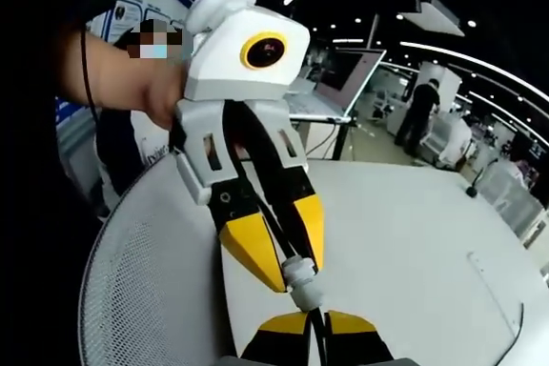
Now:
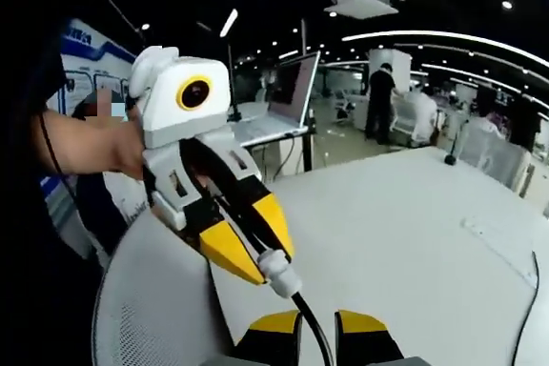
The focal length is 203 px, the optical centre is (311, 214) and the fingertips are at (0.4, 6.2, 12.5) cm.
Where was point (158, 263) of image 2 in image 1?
[168, 216]
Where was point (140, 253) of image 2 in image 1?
[151, 201]
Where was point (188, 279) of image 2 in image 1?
[194, 240]
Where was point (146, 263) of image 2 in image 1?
[155, 213]
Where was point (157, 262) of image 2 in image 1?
[167, 215]
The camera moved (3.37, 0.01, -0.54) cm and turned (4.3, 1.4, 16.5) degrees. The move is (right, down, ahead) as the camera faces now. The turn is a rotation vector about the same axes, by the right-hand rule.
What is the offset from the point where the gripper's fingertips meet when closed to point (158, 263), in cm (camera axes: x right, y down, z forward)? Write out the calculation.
Match in image 1: (168, 216)
Lens distortion: too large to triangulate
Depth ≈ 23.5 cm
Right of the camera ≈ -23.0 cm
Down from the camera ≈ 7.4 cm
Offset = (right, down, depth) - fingertips = (-23.0, 7.4, 23.5) - (0.4, 6.2, 12.5) = (-23.4, 1.2, 11.0) cm
If I closed now, would that point be between the fingertips? no
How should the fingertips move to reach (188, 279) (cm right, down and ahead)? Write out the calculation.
Match in image 1: (194, 240)
Lens distortion: too large to triangulate
Depth ≈ 28.3 cm
Right of the camera ≈ -20.7 cm
Down from the camera ≈ 11.0 cm
Offset = (right, down, depth) - fingertips = (-20.7, 11.0, 28.3) - (0.4, 6.2, 12.5) = (-21.1, 4.8, 15.8) cm
If I closed now, would that point be between the fingertips? no
